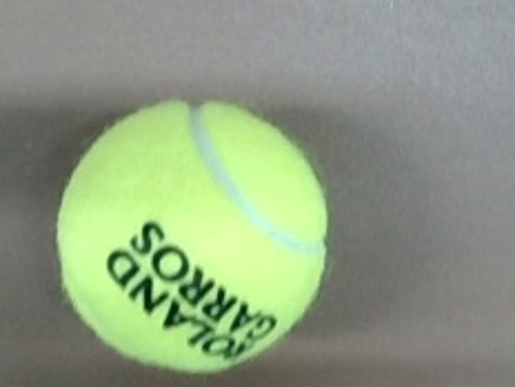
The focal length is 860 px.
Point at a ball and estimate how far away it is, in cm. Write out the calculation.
Location: (194, 239)
Endpoints: (56, 236), (327, 236)
Apparent span = 327 - 56 = 271 px
Physical span ≈ 6.7 cm
Distance from the camera = focal length × physical span / apparent span = 860 × 6.7 / 271 = 21.3 cm
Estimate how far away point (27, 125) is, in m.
0.25
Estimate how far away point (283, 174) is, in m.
0.21
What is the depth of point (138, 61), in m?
0.25
